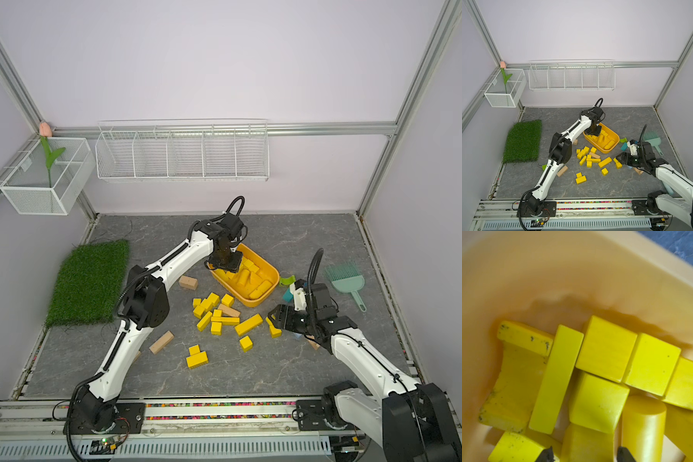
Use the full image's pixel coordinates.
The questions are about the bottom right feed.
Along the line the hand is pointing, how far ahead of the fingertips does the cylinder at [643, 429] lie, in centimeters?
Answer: 1.4 cm
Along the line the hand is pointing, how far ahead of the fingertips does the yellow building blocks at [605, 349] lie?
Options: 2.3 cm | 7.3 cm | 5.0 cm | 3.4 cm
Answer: 2.3 cm
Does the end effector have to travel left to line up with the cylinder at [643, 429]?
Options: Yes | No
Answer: No
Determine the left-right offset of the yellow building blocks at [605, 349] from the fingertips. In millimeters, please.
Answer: right 14 mm
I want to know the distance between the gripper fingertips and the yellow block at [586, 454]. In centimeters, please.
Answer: 0.3 cm
